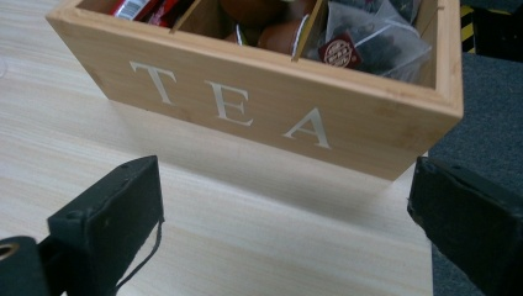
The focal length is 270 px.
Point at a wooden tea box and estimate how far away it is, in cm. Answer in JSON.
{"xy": [360, 120], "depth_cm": 14.1}
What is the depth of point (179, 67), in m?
0.15
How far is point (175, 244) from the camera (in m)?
0.16
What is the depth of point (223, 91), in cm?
16.0
